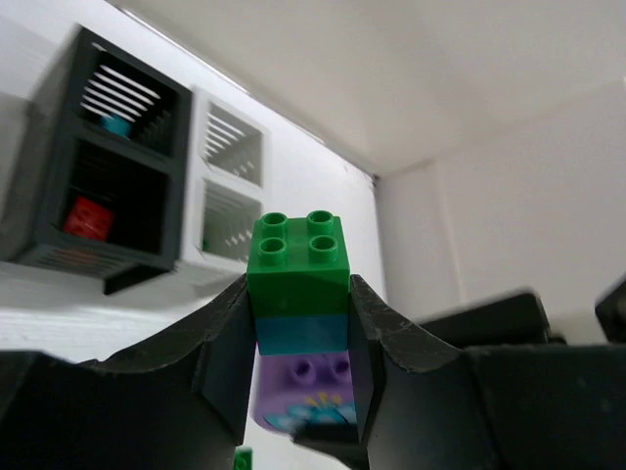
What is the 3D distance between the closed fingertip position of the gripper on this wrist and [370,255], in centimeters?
70.2

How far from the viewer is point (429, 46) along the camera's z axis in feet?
2.005

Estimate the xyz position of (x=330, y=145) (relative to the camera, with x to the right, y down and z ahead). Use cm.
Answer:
(3.1, -20.4, 82.4)

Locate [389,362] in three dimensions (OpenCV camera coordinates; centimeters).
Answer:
(1.3, 2.1, 6.5)

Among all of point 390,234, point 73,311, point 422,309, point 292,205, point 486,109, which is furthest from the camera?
point 390,234

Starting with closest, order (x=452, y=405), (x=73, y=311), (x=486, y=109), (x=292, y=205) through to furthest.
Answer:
(x=452, y=405), (x=73, y=311), (x=292, y=205), (x=486, y=109)

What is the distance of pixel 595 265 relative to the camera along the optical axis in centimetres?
66.6

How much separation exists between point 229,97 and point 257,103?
0.068 meters

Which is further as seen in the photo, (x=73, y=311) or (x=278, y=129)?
(x=278, y=129)

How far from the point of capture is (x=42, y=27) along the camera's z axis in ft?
1.361

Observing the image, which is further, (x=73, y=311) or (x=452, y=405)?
(x=73, y=311)

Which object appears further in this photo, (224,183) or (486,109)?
(486,109)

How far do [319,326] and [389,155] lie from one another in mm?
822

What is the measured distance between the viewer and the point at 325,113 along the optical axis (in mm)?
749

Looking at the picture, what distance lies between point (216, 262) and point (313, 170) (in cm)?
43.7

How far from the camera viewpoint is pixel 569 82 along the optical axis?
0.699m

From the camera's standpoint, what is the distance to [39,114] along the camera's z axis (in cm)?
32.6

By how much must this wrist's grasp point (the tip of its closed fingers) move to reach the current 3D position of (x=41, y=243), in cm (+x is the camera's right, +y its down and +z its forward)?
(-17.4, -1.4, 9.9)

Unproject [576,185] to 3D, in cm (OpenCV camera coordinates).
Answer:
(48.9, -10.3, 71.0)

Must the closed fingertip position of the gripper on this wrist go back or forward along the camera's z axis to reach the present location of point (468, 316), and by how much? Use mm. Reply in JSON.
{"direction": "forward", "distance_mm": 46}

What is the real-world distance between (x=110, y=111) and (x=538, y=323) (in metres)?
0.415

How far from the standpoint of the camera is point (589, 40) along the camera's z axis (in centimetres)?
61.4

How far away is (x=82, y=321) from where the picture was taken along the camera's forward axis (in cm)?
37.2

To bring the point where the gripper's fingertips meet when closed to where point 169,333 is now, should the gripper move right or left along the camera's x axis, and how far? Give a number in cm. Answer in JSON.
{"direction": "left", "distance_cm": 2.8}

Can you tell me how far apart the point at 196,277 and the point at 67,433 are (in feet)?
1.285

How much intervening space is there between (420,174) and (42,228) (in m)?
0.822

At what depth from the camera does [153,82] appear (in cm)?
35.6
